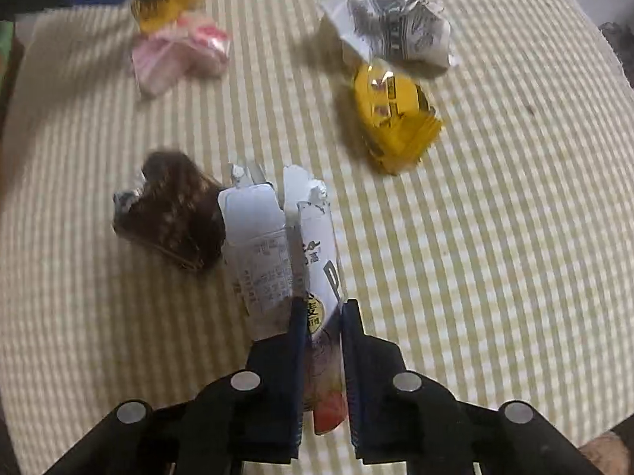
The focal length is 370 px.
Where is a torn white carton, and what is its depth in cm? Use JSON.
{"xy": [280, 250], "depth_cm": 11.9}
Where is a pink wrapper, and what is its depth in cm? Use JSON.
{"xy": [179, 51], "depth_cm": 20.0}
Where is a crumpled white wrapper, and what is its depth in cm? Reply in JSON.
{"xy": [393, 28], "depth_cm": 18.2}
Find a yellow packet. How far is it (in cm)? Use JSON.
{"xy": [393, 114], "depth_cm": 17.6}
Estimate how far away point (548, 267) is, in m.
0.178
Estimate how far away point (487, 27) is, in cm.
22.4
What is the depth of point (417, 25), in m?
0.180
